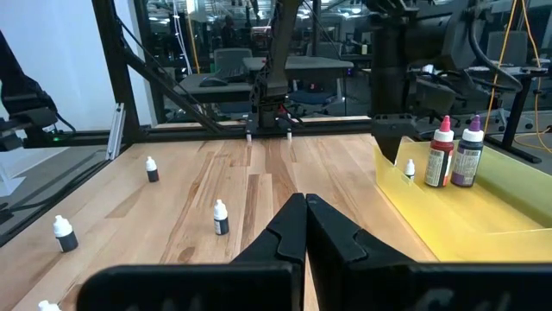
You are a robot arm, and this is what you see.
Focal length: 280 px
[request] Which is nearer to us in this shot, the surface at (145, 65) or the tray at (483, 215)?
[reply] the tray at (483, 215)
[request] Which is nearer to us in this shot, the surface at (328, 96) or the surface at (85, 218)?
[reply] the surface at (85, 218)
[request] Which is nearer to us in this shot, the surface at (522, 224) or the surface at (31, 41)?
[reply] the surface at (522, 224)
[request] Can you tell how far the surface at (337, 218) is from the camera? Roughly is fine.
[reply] 0.08 m
